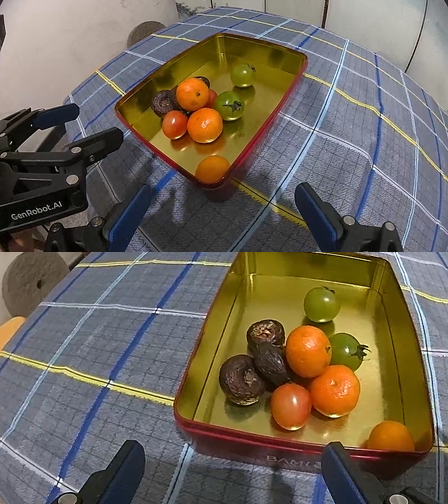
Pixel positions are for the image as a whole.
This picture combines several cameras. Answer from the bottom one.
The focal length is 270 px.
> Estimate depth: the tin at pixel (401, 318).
22.3 cm
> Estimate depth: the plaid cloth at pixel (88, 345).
28.8 cm
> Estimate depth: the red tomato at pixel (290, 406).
18.8 cm
